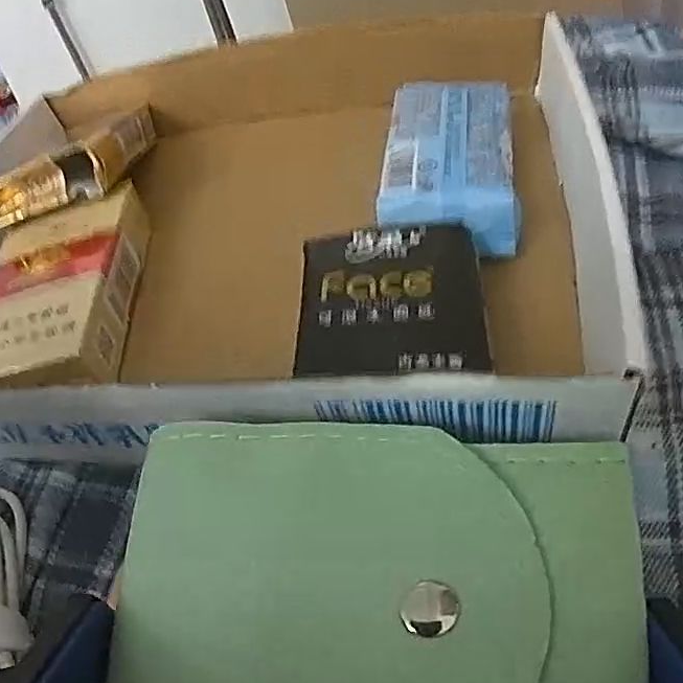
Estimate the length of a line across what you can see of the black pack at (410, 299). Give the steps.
Real span ≈ 4.7 cm
Edges: (299, 303), (484, 298)
Span in the image = √((484 − 299)² + (303 − 298)²) = 185 px
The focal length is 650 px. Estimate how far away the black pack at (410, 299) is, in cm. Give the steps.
Distance = focal length × real span ÷ span in the image = 650 × 4.7 ÷ 185 = 16.5 cm
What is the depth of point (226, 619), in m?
0.10
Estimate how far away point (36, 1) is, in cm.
121.4
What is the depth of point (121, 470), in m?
0.17
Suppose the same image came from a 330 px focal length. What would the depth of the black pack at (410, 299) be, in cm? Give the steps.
Distance = focal length × real span ÷ span in the image = 330 × 4.7 ÷ 185 = 8.4 cm
